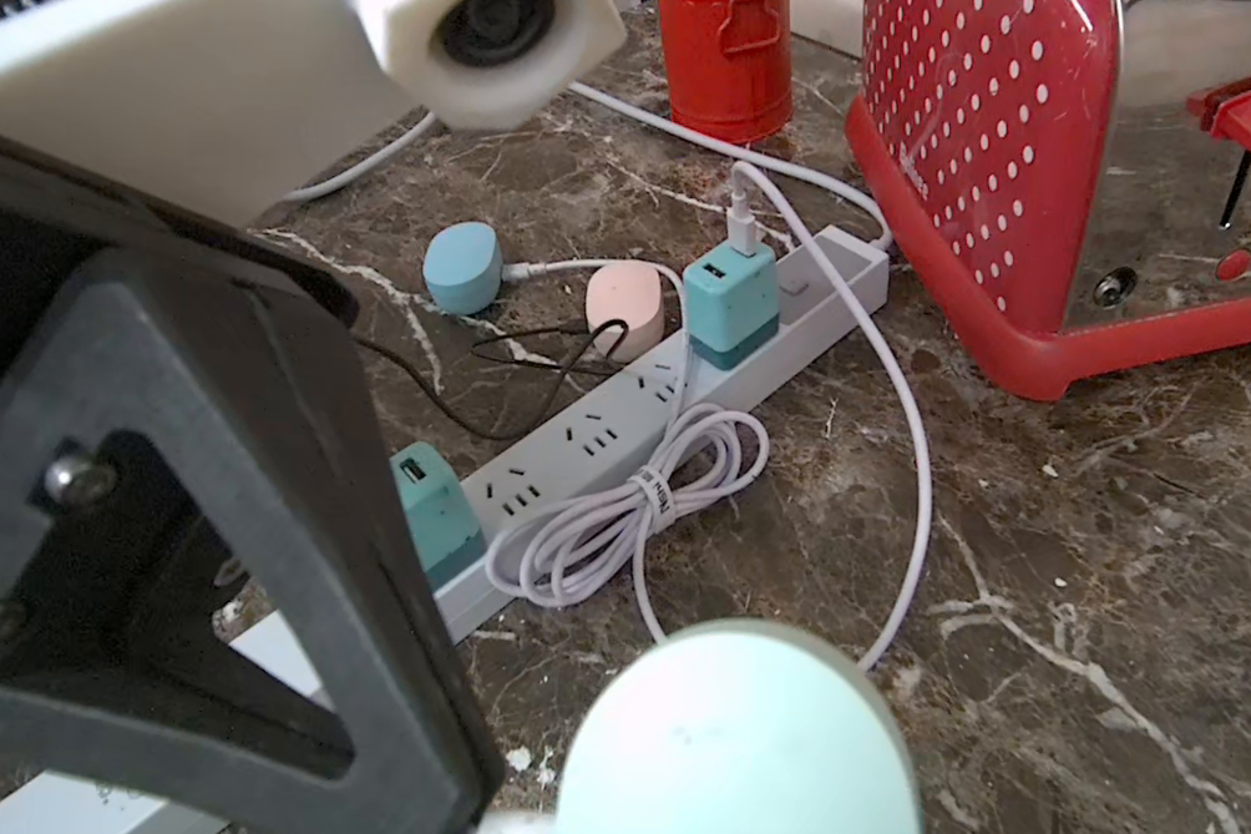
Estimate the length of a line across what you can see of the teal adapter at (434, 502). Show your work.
Physical span ≈ 4.9 cm
Opposite edges: (412, 445), (460, 570)
Span in pixels = √((460 - 412)² + (570 - 445)²) = 134 px
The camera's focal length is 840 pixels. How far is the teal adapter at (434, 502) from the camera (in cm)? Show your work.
Depth = focal length · physical span / span in pixels = 840 · 4.9 / 134 = 30.7 cm
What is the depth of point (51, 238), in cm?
10.0
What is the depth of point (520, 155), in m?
0.61
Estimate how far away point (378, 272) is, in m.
0.53
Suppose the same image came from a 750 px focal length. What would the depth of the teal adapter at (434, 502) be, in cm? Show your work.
Depth = focal length · physical span / span in pixels = 750 · 4.9 / 134 = 27.4 cm
